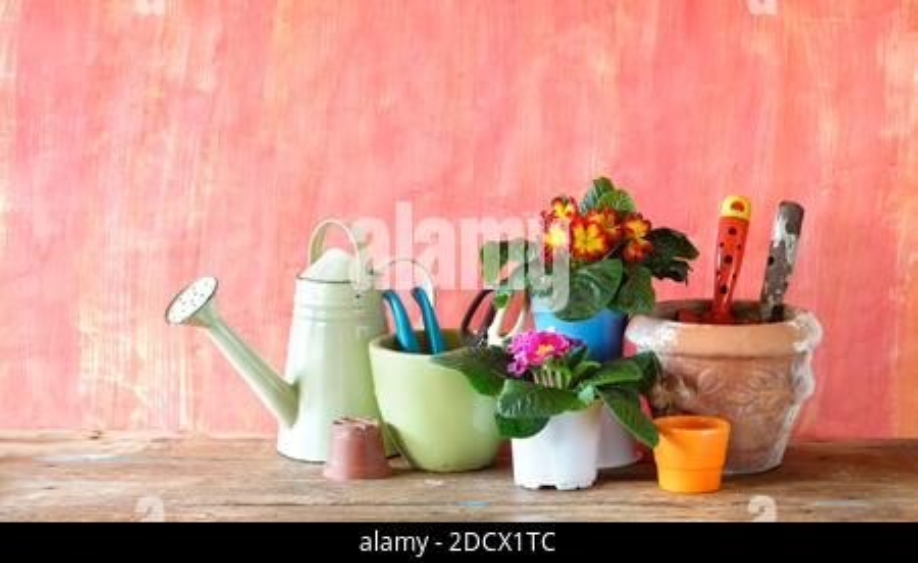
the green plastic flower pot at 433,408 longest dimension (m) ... 0.19
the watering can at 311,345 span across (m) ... 0.28
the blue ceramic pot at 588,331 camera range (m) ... 2.42
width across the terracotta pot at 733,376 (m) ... 0.21
